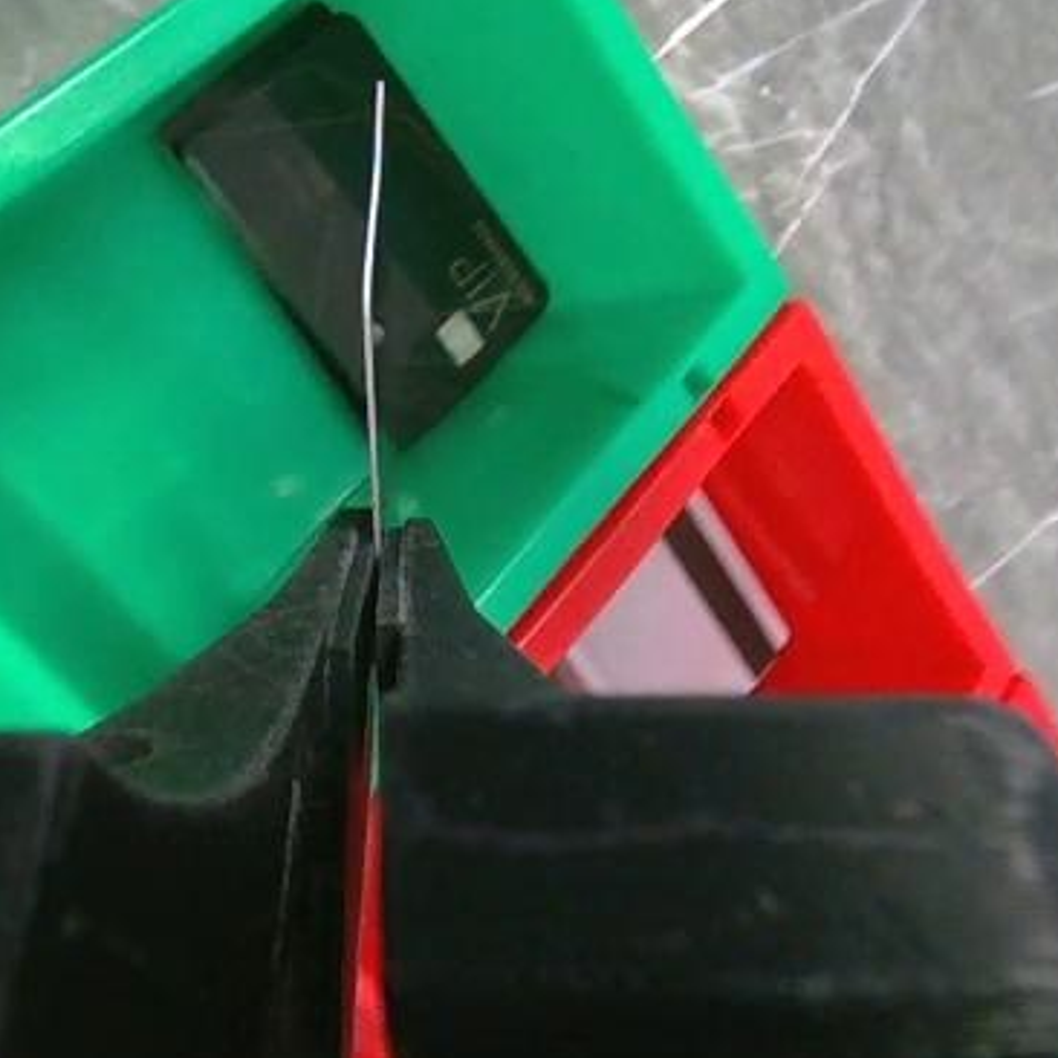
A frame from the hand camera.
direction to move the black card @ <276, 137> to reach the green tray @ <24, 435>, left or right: left
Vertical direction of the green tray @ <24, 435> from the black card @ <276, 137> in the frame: down
